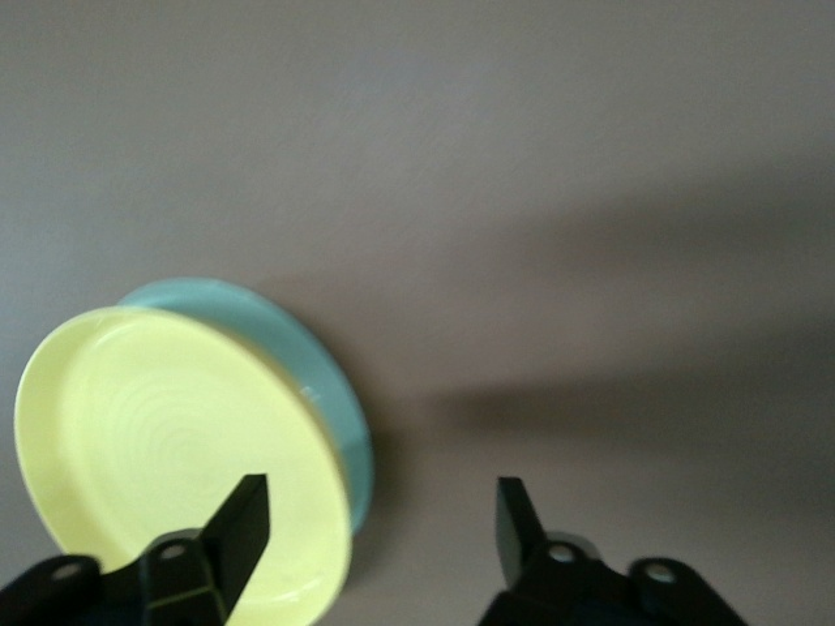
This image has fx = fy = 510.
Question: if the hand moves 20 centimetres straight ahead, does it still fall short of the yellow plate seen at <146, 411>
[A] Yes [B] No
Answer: B

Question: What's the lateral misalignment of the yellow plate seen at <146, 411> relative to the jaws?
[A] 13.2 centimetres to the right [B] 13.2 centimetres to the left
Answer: B

